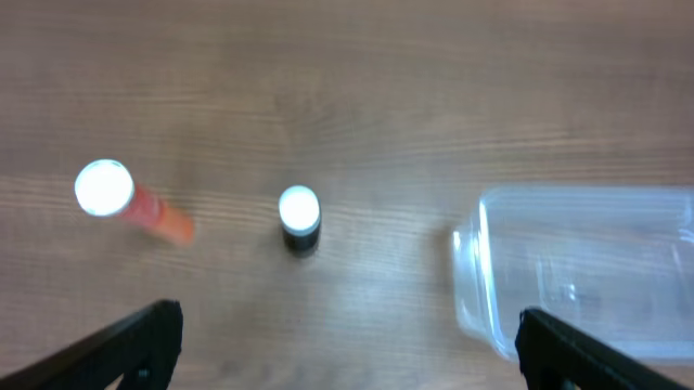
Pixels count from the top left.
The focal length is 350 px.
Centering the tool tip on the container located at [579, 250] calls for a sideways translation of 25 centimetres right.
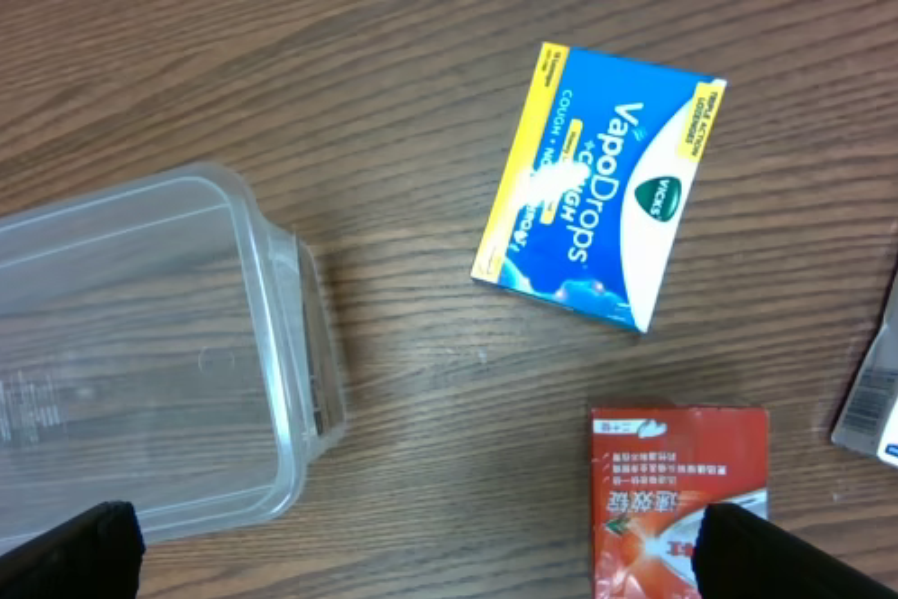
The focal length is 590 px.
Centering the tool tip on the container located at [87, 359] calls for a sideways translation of 19 centimetres left.
